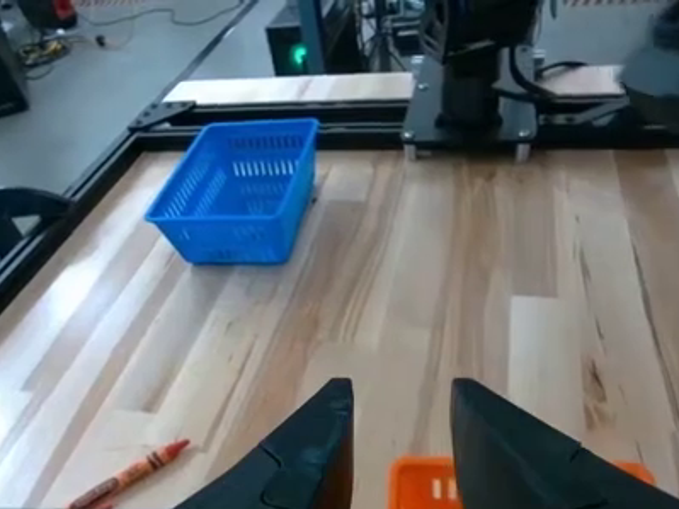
Which vertical edge of the frame is not the closest one to the orange crayon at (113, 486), right or left?
A) left
B) right
B
Nudging the orange crayon so it sits nearer the image's vertical centre line means moving it which way, left or right?
A) right
B) left
A
Where would you grab the blue basket at (223, 227), its left or right side, to pull it in toward the middle of the image?
A) right
B) left
A
Would turning the camera right swing it toward or away from the blue basket at (223, 227)?
A) toward
B) away from
B
